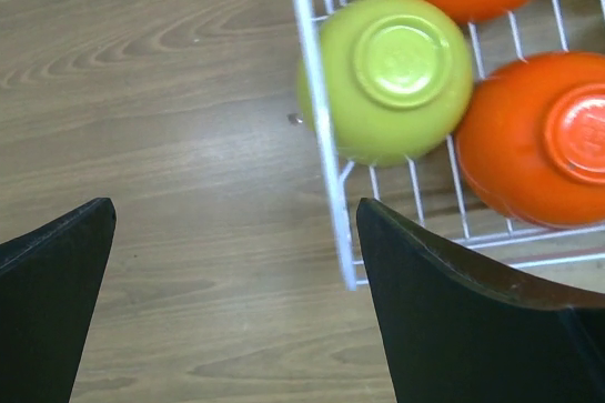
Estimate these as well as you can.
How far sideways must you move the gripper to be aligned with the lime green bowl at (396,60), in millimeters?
right by 85 mm
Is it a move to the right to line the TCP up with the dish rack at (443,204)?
yes
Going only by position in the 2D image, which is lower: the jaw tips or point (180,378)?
point (180,378)
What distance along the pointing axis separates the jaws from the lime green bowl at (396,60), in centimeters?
roughly 10.9 cm
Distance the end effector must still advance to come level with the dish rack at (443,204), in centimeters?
roughly 10.0 cm
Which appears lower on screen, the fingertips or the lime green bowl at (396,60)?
the fingertips
